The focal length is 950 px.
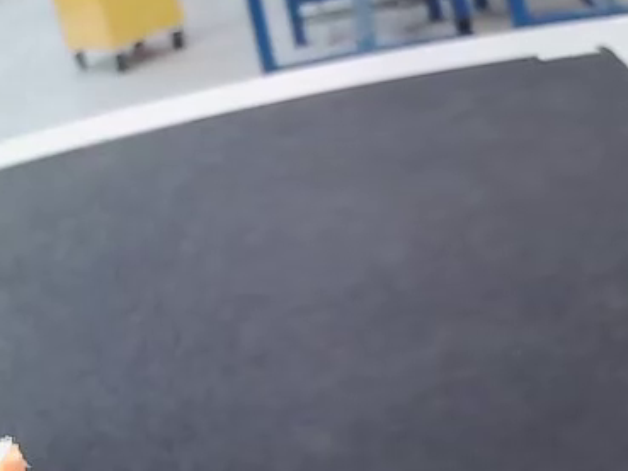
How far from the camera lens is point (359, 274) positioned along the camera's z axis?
57.6 cm

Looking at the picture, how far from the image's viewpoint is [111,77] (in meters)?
4.476

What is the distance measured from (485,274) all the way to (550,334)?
7.9 centimetres

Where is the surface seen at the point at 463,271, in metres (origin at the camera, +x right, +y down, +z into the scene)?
(0.089, 0.021, 0.553)

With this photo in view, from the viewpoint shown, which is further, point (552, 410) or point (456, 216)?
point (456, 216)

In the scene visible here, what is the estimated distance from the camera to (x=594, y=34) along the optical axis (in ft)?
3.231

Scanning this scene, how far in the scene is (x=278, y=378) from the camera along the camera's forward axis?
0.492 m

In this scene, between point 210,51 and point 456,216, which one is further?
point 210,51

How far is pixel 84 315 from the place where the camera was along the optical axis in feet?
2.015

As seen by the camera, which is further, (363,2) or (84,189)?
(363,2)

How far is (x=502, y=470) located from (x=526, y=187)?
0.973ft

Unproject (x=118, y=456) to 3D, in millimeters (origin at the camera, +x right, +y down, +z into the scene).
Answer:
(-100, 111, 457)

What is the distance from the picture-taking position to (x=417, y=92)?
894 millimetres

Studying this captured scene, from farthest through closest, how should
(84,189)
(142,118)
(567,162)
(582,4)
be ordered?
1. (582,4)
2. (142,118)
3. (84,189)
4. (567,162)

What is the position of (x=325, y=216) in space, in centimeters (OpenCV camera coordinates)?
(0.8, -1.3, 66.9)

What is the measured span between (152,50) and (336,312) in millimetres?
4530

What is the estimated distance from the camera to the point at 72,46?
4773 millimetres

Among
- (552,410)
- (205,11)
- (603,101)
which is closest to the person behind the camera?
(552,410)

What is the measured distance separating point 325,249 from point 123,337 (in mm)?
146

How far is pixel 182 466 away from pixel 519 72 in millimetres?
597

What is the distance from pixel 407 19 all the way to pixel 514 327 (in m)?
3.817

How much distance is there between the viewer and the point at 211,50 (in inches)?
176.73

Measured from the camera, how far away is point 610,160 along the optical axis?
0.658 m
